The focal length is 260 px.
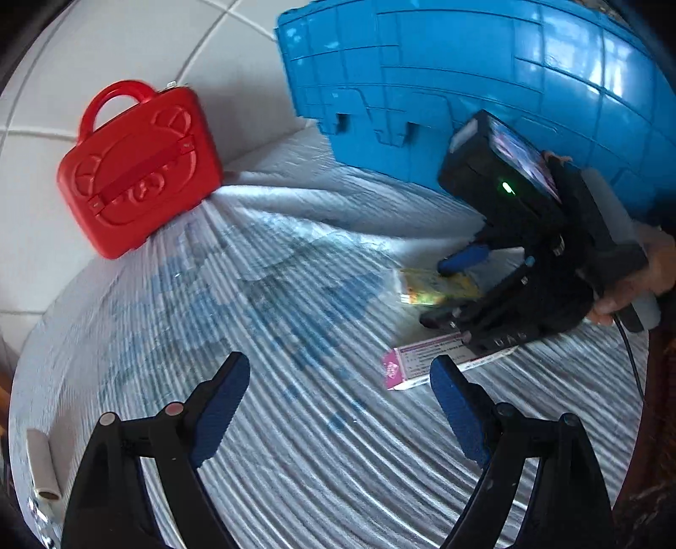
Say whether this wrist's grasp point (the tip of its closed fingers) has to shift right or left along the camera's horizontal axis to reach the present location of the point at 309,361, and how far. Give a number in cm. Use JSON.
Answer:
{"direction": "left", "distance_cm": 2.2}

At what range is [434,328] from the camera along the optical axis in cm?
19.6

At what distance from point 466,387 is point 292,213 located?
1.034 ft

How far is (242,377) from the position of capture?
0.10m

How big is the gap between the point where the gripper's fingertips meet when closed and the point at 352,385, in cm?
6.9

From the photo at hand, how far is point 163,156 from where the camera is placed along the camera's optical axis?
12.31 inches

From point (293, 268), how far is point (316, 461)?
0.626ft

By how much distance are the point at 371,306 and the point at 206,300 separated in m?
0.18

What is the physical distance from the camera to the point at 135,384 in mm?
197

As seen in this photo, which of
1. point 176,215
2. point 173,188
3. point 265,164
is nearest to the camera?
point 173,188

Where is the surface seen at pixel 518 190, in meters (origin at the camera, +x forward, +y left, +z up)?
(0.073, -0.066, 0.035)

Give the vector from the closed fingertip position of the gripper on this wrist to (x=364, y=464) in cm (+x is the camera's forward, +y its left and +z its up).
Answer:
(1.4, -1.9, -8.6)

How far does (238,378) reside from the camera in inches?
3.94

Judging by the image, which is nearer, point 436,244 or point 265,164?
point 436,244

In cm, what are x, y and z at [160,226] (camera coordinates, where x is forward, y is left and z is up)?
(40.1, 33.5, 11.3)

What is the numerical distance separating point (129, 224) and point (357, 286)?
0.39 m

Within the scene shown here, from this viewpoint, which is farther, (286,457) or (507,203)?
(286,457)

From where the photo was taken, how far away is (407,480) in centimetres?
13.2

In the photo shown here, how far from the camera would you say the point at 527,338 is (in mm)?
106

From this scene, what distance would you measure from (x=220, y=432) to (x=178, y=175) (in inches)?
16.80

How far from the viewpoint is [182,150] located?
0.33m

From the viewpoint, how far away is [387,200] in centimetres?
33.8

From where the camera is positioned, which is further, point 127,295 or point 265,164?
point 265,164

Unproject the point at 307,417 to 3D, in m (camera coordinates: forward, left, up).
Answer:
(0.172, 0.022, -0.096)

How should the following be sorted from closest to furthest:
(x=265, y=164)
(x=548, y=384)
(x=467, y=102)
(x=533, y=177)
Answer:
(x=533, y=177)
(x=548, y=384)
(x=467, y=102)
(x=265, y=164)

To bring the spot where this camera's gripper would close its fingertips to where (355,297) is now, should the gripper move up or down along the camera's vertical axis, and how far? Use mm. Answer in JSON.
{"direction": "up", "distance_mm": 24}

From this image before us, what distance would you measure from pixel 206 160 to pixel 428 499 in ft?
1.73
